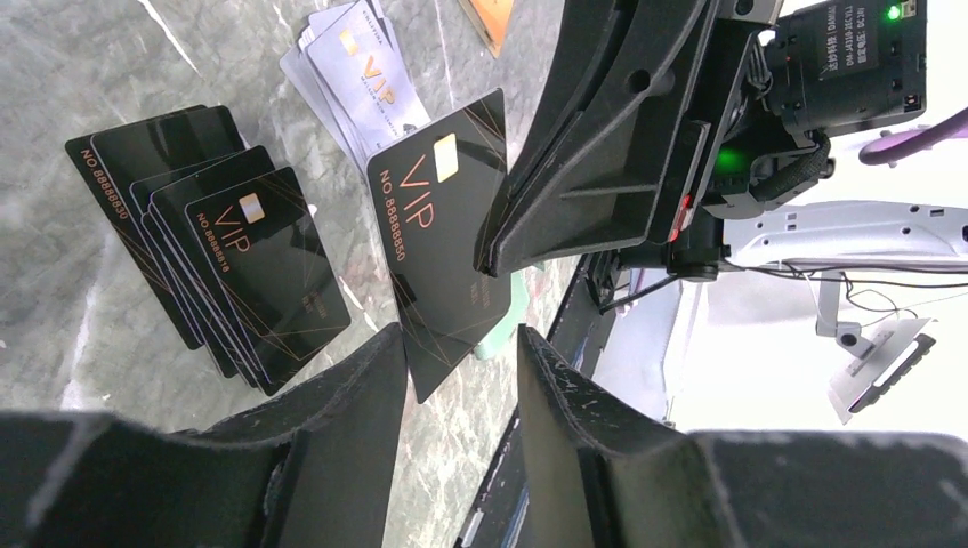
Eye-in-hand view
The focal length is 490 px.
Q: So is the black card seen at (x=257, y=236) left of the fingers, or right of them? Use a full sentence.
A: Relative to the gripper, the black card seen at (x=257, y=236) is on the left.
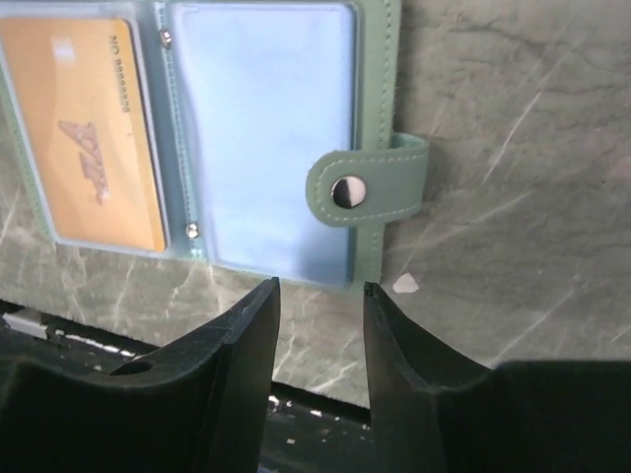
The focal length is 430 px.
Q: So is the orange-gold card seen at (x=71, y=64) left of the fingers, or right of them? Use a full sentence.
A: Relative to the gripper, the orange-gold card seen at (x=71, y=64) is on the left.
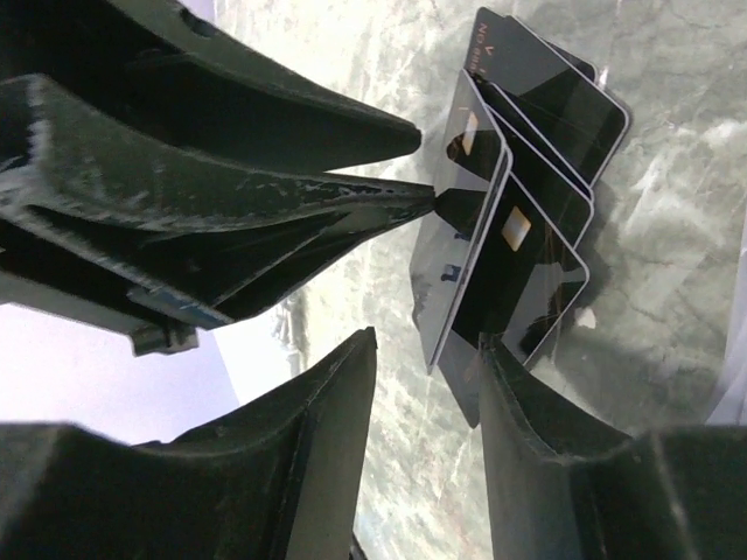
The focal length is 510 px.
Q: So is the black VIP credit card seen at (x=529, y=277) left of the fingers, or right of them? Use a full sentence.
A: Relative to the gripper, the black VIP credit card seen at (x=529, y=277) is on the right.
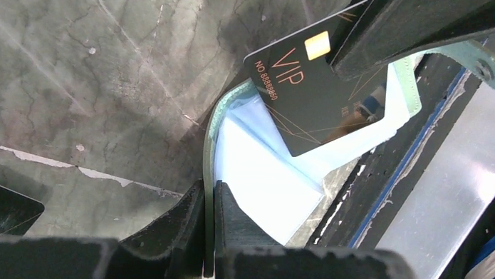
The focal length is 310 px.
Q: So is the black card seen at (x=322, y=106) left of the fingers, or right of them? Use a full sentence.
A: Relative to the gripper, the black card seen at (x=322, y=106) is on the right.
